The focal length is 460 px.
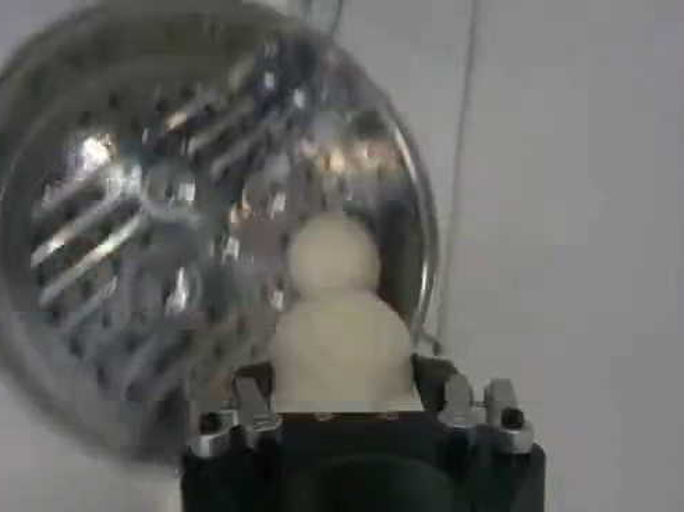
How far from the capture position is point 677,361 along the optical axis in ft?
2.51

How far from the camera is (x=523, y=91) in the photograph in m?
0.71

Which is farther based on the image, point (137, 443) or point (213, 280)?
point (213, 280)

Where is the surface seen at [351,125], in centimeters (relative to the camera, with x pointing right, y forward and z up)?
(0.7, 36.4, 10.3)

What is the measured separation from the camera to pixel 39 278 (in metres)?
0.28

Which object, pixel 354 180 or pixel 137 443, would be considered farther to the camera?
pixel 354 180

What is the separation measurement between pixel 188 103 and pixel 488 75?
0.50m

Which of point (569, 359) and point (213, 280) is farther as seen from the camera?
point (569, 359)

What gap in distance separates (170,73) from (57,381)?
0.23 meters

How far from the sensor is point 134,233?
12.23 inches

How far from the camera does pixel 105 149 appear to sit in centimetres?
31.0

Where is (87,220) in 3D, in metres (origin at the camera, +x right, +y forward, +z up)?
(-0.172, 0.298, 0.024)

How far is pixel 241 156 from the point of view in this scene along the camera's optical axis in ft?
1.17

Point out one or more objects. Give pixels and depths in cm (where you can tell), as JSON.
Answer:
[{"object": "held baozi", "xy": [342, 348]}, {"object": "steamer", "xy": [127, 237], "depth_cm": 30.8}]

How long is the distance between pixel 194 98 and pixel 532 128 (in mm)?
539

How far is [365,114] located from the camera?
34.9 centimetres

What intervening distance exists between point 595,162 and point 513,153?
15.7cm

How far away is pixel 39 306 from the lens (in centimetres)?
27.7
